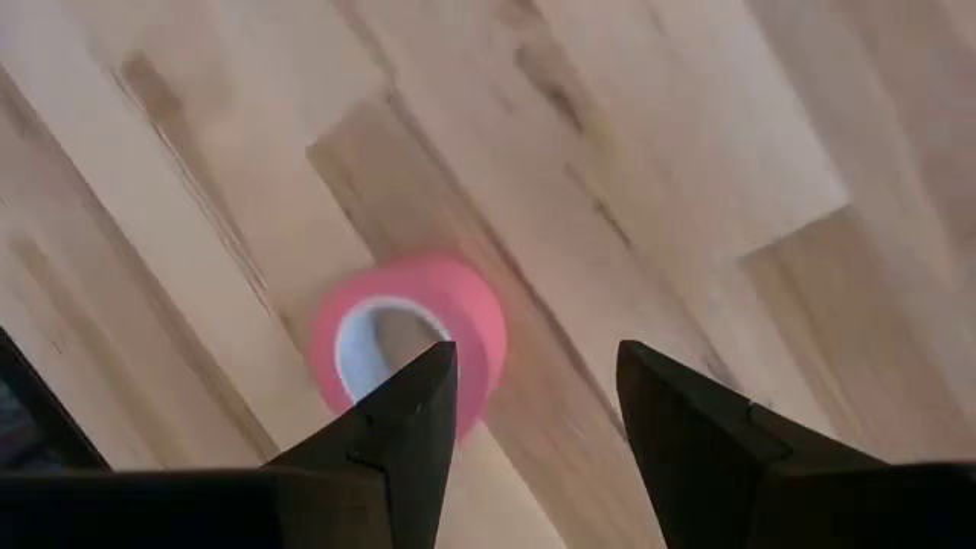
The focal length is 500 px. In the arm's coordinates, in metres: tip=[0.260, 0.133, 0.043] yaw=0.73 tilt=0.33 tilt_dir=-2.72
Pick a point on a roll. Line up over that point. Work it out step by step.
Roll: at (409, 343)
Going straight down, the gripper lands at: (581, 293)
Offset right in the image: about -0.058 m
Offset up in the image: about -0.022 m
Image right, in the arm's axes = (cos(yaw), sin(yaw)) = (cos(0.73), sin(0.73)) = (0.745, 0.667)
Image up, in the arm's axes = (-sin(yaw), cos(yaw)) = (-0.667, 0.745)
Move = offset right * image right + offset up * image up = -0.058 * (0.745, 0.667) + (-0.022) * (-0.667, 0.745) = (-0.029, -0.055) m
Goal = tip + move = (0.260, 0.133) + (-0.029, -0.055) = (0.231, 0.078) m
Length of the move = sqrt((-0.029)^2 + (-0.055)^2) = 0.062 m
Lined up before the move (within 0.02 m)? 0.062 >= 0.02, so no
